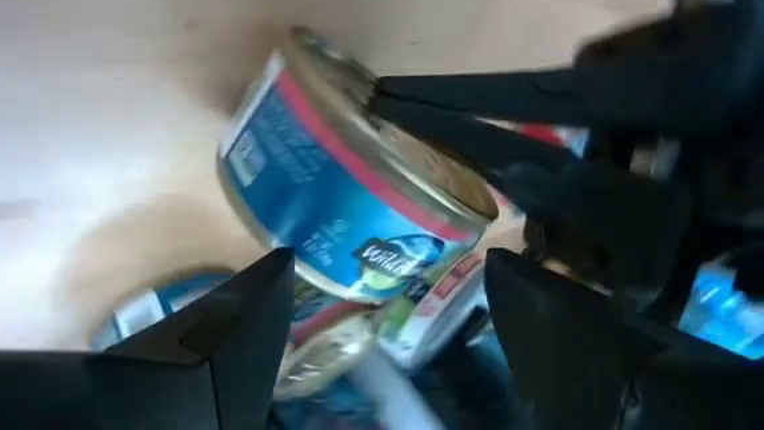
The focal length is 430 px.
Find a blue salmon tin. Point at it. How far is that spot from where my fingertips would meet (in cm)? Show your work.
Where the fingertips would meet: at (381, 269), depth ≈ 11.0 cm
Blue salmon tin: at (332, 196), depth ≈ 10.8 cm
Ahead = object depth − fingertip depth = 10.8 − 11.0 = -0.2 cm
Right of the fingertips ≈ -1.2 cm
Down from the fingertips ≈ -1.8 cm
Total distance = √(ahead² + right² + down²) = √((-0.2)² + (-1.2)² + (-1.8)²) = 2.2 cm
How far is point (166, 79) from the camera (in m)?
0.128
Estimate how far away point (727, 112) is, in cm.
9.3
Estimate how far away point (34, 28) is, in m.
0.101
